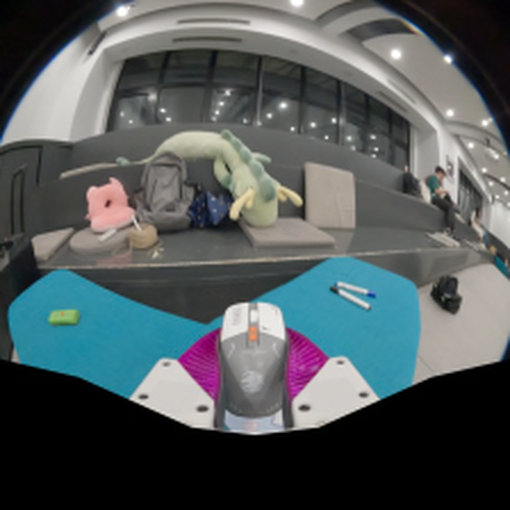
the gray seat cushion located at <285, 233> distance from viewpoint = 101.1 cm
